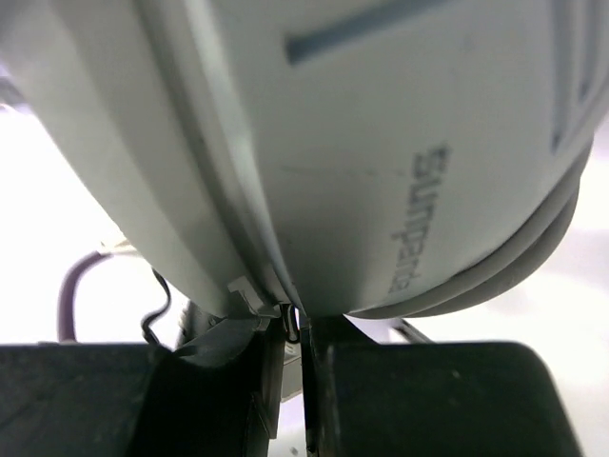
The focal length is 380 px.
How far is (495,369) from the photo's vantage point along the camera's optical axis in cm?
3.2

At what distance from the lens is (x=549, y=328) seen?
0.751 feet

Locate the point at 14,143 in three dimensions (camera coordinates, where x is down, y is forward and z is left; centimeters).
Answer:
(-17.1, 72.3, 56.8)

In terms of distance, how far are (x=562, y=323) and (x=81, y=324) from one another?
717 mm

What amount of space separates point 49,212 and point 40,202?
27 millimetres

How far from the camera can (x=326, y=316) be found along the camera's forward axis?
3.93 inches

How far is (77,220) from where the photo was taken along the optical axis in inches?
27.76

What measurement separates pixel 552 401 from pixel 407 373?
1.2 cm

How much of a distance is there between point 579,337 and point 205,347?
0.214m

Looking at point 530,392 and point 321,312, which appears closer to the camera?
point 530,392

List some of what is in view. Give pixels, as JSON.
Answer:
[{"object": "ear cup", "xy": [380, 133]}]

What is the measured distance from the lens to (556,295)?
8.54 inches

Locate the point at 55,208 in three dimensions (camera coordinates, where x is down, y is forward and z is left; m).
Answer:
(-0.042, 0.707, 0.476)

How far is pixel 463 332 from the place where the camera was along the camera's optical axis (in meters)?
0.371

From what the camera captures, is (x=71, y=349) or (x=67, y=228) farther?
(x=67, y=228)

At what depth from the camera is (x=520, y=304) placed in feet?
0.849

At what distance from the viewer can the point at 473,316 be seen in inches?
13.48

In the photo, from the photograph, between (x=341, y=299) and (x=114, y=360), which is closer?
(x=114, y=360)
